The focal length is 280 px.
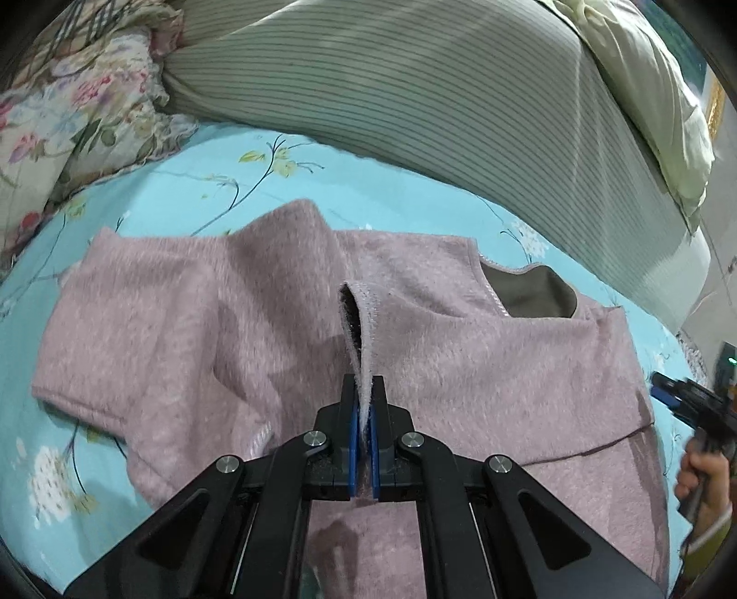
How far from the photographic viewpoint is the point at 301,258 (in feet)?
0.514

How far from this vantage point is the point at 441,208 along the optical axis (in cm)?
29.9

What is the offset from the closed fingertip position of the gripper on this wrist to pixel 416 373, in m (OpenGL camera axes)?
(0.030, -0.002, -0.023)

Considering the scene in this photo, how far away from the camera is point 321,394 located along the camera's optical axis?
0.470 feet

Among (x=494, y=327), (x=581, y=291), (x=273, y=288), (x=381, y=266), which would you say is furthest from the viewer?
(x=581, y=291)

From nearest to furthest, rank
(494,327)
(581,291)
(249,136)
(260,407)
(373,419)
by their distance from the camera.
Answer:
(373,419) → (260,407) → (494,327) → (249,136) → (581,291)

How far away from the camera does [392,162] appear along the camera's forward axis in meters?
0.325

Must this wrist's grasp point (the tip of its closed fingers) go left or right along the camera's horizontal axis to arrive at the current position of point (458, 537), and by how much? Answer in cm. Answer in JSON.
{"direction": "right", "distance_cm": 2.0}

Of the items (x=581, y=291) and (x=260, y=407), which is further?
(x=581, y=291)

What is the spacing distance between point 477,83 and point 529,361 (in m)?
0.309

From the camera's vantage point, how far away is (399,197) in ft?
0.944

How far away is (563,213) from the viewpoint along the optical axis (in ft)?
1.088

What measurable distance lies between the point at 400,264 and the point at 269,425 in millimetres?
158

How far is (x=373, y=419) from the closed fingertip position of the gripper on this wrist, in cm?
3.8

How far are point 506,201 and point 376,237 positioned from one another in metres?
0.233

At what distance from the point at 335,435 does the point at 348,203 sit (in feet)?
0.739

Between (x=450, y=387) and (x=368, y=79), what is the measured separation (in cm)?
32.7

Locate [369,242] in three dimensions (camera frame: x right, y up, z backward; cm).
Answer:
(0.6, 5.5, -23.3)

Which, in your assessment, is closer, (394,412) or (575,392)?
(394,412)

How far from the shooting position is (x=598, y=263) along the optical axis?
376 mm

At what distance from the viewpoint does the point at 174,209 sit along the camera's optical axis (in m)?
0.200

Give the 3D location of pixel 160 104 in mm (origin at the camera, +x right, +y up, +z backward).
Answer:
(-284, 287, -241)

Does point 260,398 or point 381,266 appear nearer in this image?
point 260,398

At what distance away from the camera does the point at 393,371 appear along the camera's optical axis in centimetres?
14.9

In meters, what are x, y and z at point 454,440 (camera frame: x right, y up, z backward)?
(0.056, -0.080, -0.152)

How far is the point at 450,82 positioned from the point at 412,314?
0.285 m

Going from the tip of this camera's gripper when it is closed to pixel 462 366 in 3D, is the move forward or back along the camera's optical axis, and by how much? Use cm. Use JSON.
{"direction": "forward", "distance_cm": 3.5}
